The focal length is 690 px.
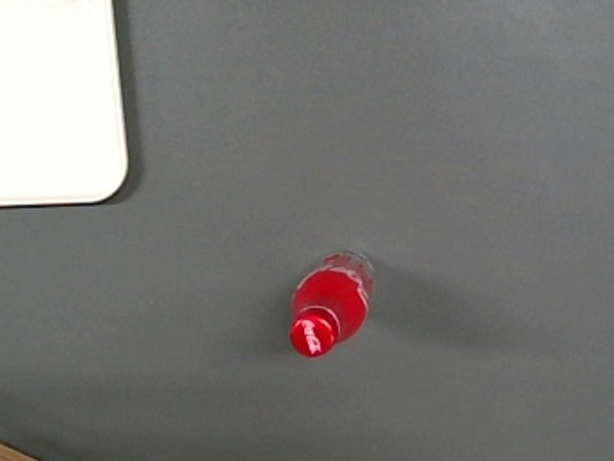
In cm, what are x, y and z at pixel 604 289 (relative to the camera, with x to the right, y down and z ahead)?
(25.6, 5.0, 56.3)

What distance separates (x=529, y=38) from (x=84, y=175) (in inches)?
15.45

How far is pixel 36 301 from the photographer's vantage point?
0.641 m

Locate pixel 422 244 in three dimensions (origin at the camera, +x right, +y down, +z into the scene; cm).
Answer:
(10.0, 1.2, 58.3)

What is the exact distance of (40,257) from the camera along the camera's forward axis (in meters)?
0.636

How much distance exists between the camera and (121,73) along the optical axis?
1.991 feet

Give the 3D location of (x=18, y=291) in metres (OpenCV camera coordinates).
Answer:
(-0.252, 0.055, 0.643)

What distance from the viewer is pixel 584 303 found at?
56.7 cm

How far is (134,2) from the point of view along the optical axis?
598 millimetres

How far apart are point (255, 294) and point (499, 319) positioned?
0.214 meters

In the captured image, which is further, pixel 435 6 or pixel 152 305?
pixel 152 305

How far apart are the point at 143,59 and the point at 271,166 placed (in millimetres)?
137

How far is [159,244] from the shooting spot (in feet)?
2.031

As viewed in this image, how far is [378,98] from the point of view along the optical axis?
0.576 meters

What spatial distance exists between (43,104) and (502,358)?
17.68 inches

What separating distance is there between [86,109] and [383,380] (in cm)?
34.4

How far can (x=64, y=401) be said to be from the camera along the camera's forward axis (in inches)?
25.52

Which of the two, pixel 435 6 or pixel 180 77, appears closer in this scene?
pixel 435 6

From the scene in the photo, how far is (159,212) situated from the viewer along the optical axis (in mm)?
615
